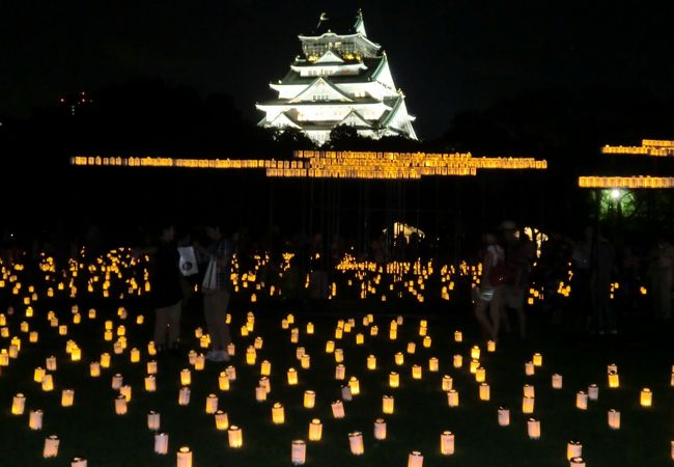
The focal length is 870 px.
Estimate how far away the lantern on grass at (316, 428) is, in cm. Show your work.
Opposite edges: (316, 418), (315, 441)
Real size: about 18.0 cm
Apparent size = sqrt((316 - 315)^2 + (441 - 418)^2) = 23 px
Depth = focal length * real size / apparent size = 870 * 18.0 / 23 = 680.9 cm
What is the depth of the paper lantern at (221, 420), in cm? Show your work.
Opposite edges: (221, 410), (221, 430)
Real size: about 16.4 cm
Apparent size = 430 - 410 = 20 px
Depth = focal length * real size / apparent size = 870 * 16.4 / 20 = 713.4 cm
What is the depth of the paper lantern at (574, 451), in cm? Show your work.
Opposite edges: (571, 441), (571, 459)
Real size: about 12.8 cm
Apparent size = 459 - 441 = 18 px
Depth = focal length * real size / apparent size = 870 * 12.8 / 18 = 618.7 cm
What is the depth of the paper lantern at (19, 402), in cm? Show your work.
Opposite edges: (20, 393), (16, 415)
Real size: about 19.7 cm
Apparent size = sqrt((20 - 16)^2 + (415 - 393)^2) = 22 px
Depth = focal length * real size / apparent size = 870 * 19.7 / 22 = 779.0 cm
